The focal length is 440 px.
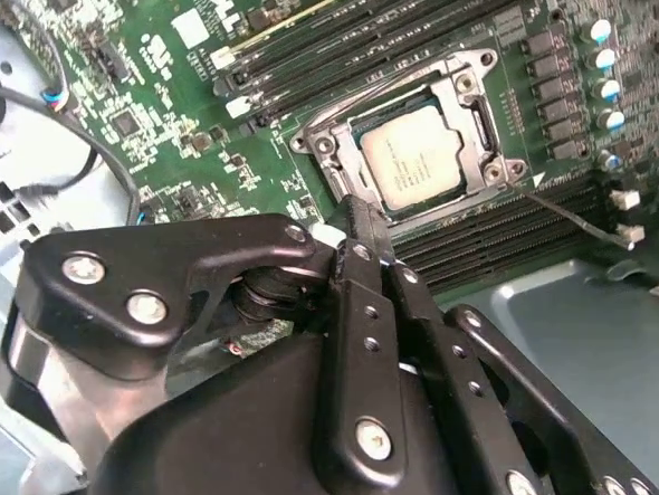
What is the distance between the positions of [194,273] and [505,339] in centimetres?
8.1

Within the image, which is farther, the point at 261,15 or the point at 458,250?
the point at 458,250

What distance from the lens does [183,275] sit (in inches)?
3.15

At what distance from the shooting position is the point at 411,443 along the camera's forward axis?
2.90 inches

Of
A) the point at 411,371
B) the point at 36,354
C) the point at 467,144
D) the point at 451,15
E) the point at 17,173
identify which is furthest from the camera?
the point at 17,173

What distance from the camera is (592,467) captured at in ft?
0.270

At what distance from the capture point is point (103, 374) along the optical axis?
2.65 inches

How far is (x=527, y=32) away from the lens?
195mm

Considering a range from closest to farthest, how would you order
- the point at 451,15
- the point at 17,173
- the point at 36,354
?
the point at 36,354, the point at 451,15, the point at 17,173

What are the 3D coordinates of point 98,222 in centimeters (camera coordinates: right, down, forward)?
(-13.7, -1.5, 26.0)

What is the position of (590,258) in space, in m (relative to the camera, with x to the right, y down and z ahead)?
(0.145, 0.006, 0.245)

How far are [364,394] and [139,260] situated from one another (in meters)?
0.045

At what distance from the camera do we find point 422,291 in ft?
0.400

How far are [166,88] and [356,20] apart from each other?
0.313 ft

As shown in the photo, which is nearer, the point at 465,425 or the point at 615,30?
the point at 465,425

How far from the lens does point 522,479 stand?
0.067 meters

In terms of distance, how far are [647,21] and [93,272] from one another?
9.38 inches

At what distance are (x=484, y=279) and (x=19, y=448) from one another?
256 mm

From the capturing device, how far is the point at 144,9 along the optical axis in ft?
0.641

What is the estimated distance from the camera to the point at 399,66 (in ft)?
0.665

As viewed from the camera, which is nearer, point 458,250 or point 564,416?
point 564,416

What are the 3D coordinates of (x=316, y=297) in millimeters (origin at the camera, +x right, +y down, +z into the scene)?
(-3, 13, 115)

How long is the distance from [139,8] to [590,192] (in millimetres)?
235
